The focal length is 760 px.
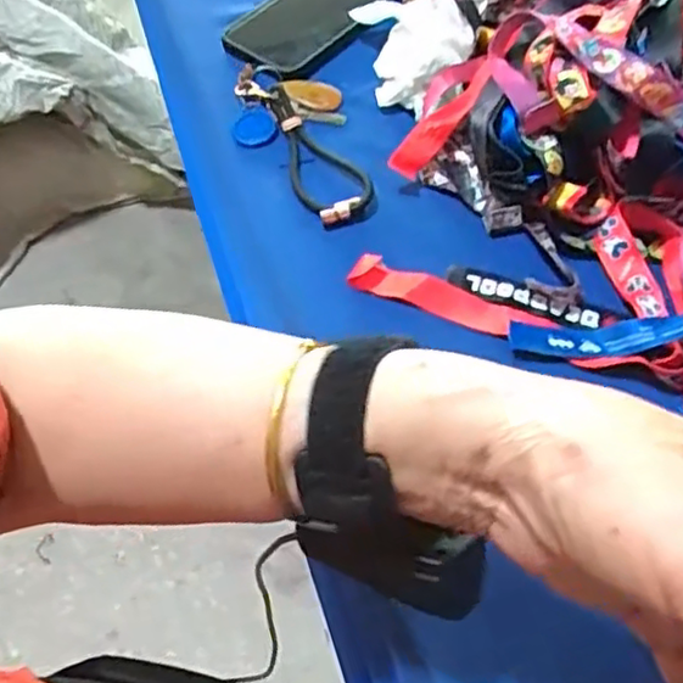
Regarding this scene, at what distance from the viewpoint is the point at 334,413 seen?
0.252 meters

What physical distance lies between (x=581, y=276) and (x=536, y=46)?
0.141 m

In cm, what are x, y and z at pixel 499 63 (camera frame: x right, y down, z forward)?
(9.5, -16.8, 46.6)

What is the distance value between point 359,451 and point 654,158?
30.0 cm

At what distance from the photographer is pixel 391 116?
531mm

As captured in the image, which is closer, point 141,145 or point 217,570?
point 217,570

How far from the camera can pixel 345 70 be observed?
22.36 inches

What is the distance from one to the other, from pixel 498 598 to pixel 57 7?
1407mm

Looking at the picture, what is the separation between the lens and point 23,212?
1.369 m

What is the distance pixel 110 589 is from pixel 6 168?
0.731 m

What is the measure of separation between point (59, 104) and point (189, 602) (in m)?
0.825

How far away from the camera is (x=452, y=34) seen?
52.1 centimetres

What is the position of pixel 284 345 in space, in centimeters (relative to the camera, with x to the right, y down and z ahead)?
(-2.1, 0.1, 28.1)

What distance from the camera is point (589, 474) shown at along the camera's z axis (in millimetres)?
202

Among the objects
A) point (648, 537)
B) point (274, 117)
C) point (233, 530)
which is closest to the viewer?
point (648, 537)

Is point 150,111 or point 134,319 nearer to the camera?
point 134,319

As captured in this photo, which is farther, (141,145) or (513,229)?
(141,145)

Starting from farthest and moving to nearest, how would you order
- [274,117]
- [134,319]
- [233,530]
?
[233,530]
[274,117]
[134,319]

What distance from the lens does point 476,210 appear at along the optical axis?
0.477 m

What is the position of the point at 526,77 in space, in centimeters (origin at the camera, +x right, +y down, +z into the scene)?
(11.0, -15.8, 46.2)

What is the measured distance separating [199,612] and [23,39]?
1.010 metres

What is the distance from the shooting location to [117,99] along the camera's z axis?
1315 millimetres

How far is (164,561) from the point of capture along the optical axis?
1.100m
